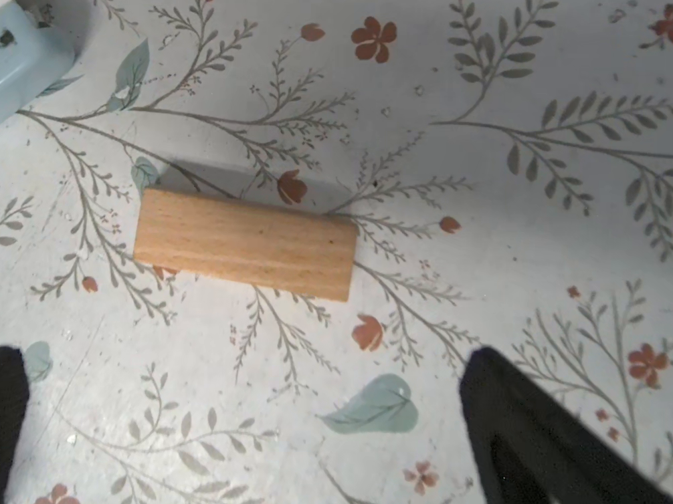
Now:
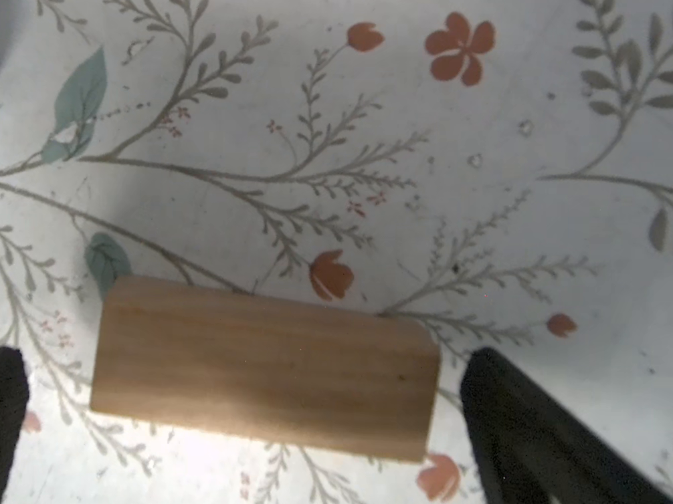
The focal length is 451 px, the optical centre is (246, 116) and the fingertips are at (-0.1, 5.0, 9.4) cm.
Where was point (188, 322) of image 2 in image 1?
[195, 204]
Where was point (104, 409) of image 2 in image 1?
[142, 258]
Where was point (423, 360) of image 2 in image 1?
[346, 231]
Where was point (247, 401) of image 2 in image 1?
[232, 255]
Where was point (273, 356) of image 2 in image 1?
[249, 225]
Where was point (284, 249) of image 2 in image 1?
[260, 169]
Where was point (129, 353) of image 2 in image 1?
[157, 222]
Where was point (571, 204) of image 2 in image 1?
[452, 141]
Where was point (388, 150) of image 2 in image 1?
[328, 104]
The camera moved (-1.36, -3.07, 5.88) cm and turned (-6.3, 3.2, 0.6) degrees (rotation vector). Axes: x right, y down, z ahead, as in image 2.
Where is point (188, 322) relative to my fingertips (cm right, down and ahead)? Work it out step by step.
Same point in image 1: (195, 204)
Lens distortion: small
Corrected for the turn = (195, 204) rotated by (6.3, -3.2, -0.6) degrees = (171, 155)
Shift in y = 155 − 322 = -167 px
Pixels from centre = 155 − 116 = 39 px
Depth = (focal length × move down − pixels from centre × move ahead) / shift = (451 × (-3.07) − 39 × 5.88) / (-167) = (-1384.57 − 229.32) / (-167) = -1613.89 / (-167) = 9.7 cm
Right of the camera ≈ -1.2 cm
Down from the camera ≈ 4.1 cm
From the fingertips = (right, down, depth) − fingertips = (-1.2, 4.1, 9.7) − (-0.1, 5.0, 9.4) = (-1.1, -0.9, 0.3) cm
Would closing now pinch that exact spot? maybe
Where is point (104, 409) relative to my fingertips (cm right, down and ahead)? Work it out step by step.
Same point in image 1: (142, 258)
Lens distortion: small
Corrected for the turn = (142, 258) rotated by (6.3, -3.2, -0.6) degrees = (120, 208)
Shift in y = 208 − 409 = -201 px
Pixels from centre = 208 − 116 = 92 px
Depth = (focal length × move down − pixels from centre × move ahead) / shift = (451 × (-3.07) − 92 × 5.88) / (-201) = (-1384.57 − 540.96) / (-201) = -1925.53 / (-201) = 9.6 cm
Right of the camera ≈ -3.0 cm
Down from the camera ≈ 5.8 cm
From the fingertips = (right, down, depth) − fingertips = (-3.0, 5.8, 9.6) − (-0.1, 5.0, 9.4) = (-2.9, 0.8, 0.2) cm
Would closing now pinch that exact spot? maybe
